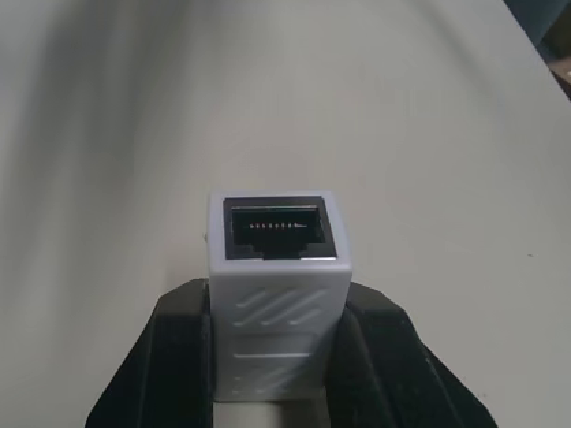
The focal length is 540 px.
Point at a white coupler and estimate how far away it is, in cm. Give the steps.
Position in the image: (276, 282)
Opposite edges: (211, 298), (346, 295)
Apparent size = sqrt((346 - 211)^2 + (298 - 295)^2) = 135 px
Actual size: about 2.0 cm
Distance from the camera = focal length * actual size / apparent size = 540 * 2.0 / 135 = 8.0 cm
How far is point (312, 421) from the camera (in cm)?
9.6
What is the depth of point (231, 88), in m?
0.16
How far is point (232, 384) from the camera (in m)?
0.09
